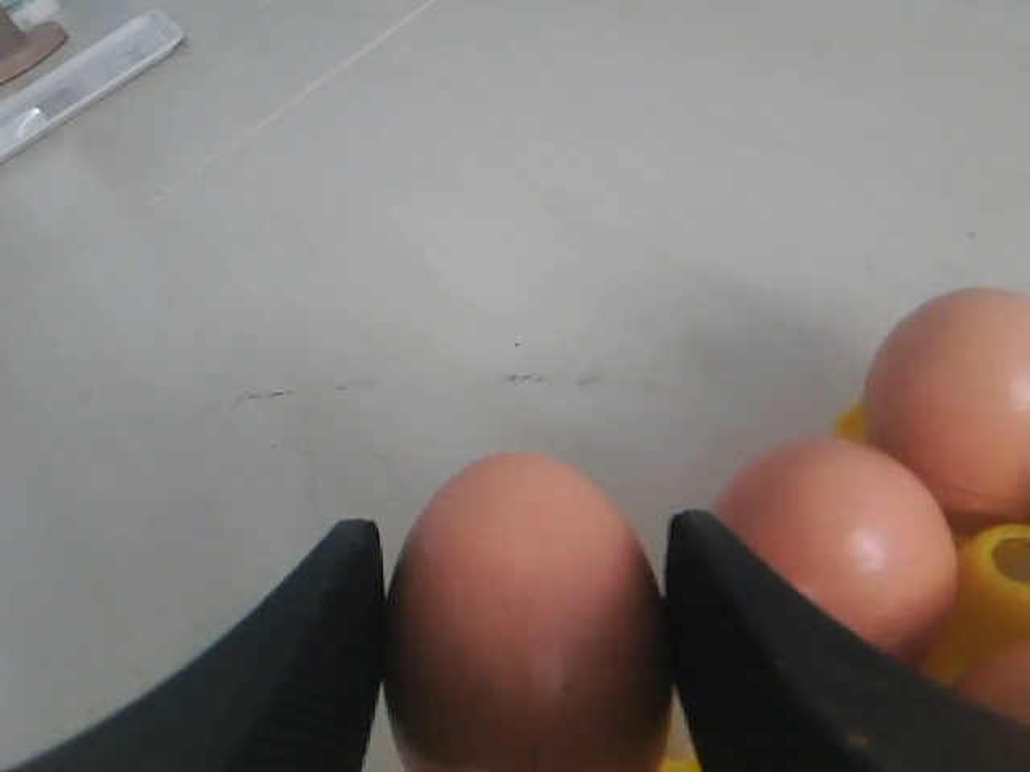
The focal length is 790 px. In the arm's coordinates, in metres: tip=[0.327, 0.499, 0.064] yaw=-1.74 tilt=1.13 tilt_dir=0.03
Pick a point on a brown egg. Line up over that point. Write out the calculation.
Brown egg: pixel (525, 621)
Where the gripper would land: (523, 577)
Offset right in the picture: about 0.005 m
Offset up in the picture: about -0.012 m
Picture right, in the arm's axes = (cos(yaw), sin(yaw)) = (cos(-1.74), sin(-1.74)) = (-0.168, -0.986)
Picture up, in the arm's axes = (-sin(yaw), cos(yaw)) = (0.986, -0.168)
Move = offset right * picture right + offset up * picture up = 0.005 * (-0.168, -0.986) + (-0.012) * (0.986, -0.168) = (-0.013, -0.003) m
Goal = tip + move = (0.327, 0.499) + (-0.013, -0.003) = (0.314, 0.496) m
Length of the move = sqrt((-0.013)^2 + (-0.003)^2) = 0.013 m
Lined up before the move (within 0.02 m)? 0.013 < 0.02, so yes
